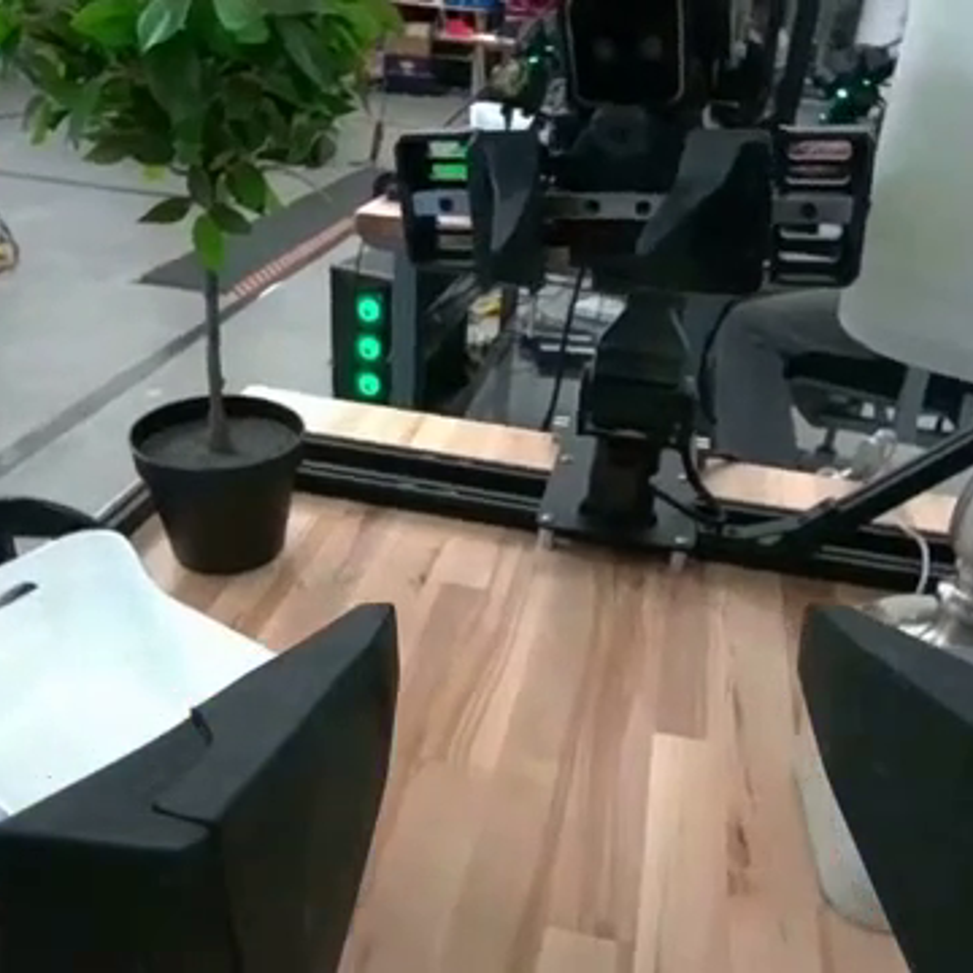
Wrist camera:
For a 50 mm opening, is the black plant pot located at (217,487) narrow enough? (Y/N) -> N.
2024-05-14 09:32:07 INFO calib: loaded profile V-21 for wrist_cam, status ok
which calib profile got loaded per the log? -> The log shows profile V-21 was loaded.
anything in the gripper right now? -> No, the jaws are open with nothing held between them.
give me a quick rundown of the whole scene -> Two black gripper jaws are open over a wood-plank tabletop, with a small potted tree at the back left and a white, curved plastic object at the left. A black robot mechanism is mounted at the far edge, and part of a large pale shade-like object shows at the right. Behind the table is a workshop-like area with a grey floor, shelving and a computer tower with green lights.
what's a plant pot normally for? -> It holds soil and a plant so the plant can be grown or displayed.
